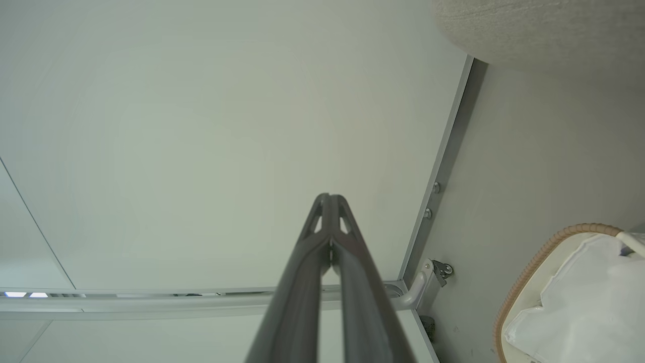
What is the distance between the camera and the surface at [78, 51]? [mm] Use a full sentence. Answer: Along the camera's viewing axis, the surface at [78, 51] is 505 mm out.
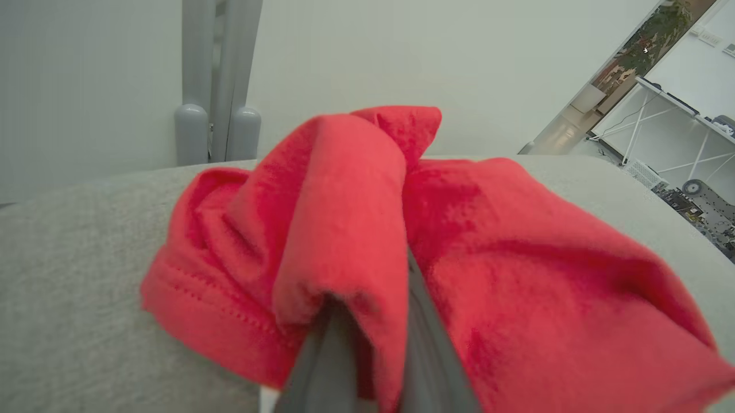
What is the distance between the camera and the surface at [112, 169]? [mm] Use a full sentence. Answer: Along the camera's viewing axis, the surface at [112, 169] is 374 mm out.
